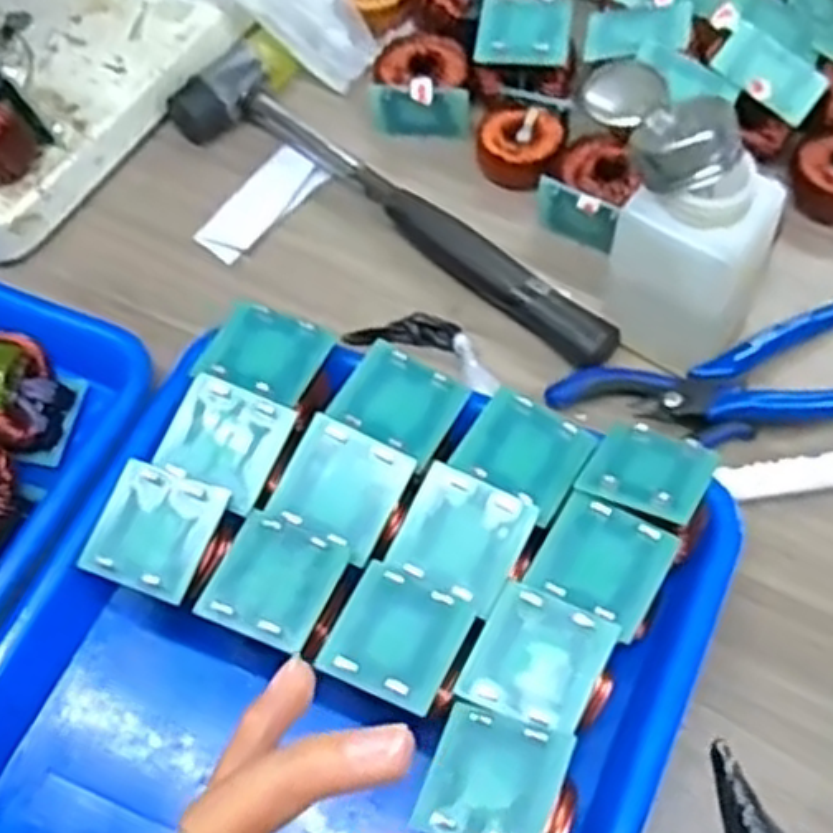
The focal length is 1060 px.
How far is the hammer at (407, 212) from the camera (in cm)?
52.0
